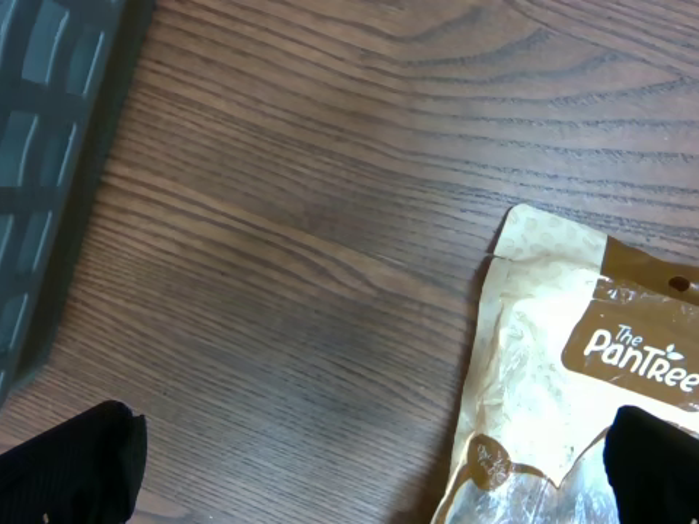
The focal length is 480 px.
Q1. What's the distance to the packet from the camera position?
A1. 200mm.

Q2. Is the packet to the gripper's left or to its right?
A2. Right.

